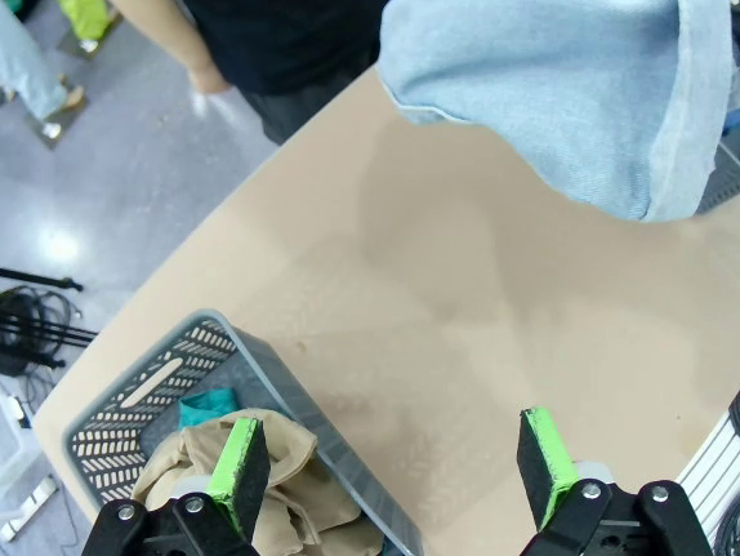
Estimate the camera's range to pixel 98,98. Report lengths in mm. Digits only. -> 1672
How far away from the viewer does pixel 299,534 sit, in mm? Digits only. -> 322
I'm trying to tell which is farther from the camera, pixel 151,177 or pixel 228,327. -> pixel 151,177
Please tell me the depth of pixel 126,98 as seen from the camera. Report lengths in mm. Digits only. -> 1646
